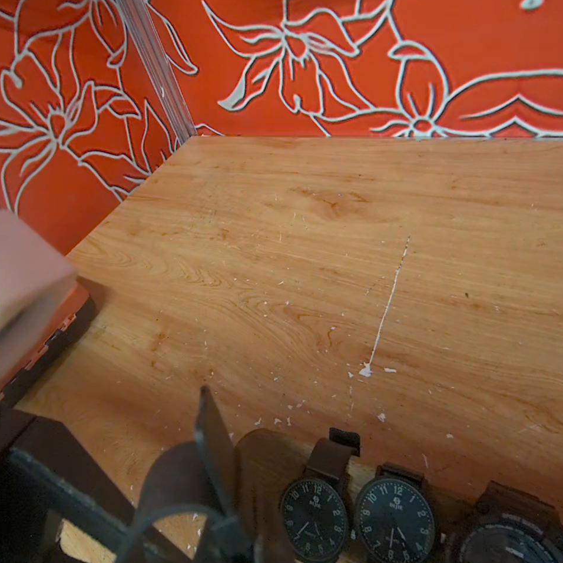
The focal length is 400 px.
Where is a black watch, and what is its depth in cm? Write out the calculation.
Location: (395, 521)
Opposite edges: (361, 542), (435, 521)
Size in pixels = sqrt((435 - 361)^2 + (542 - 521)^2) = 77 px
Real size ≈ 3.7 cm
Depth = focal length * real size / size in pixels = 400 * 3.7 / 77 = 19.2 cm
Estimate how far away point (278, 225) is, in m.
0.55
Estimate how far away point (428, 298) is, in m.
0.39
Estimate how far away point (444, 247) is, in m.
0.42
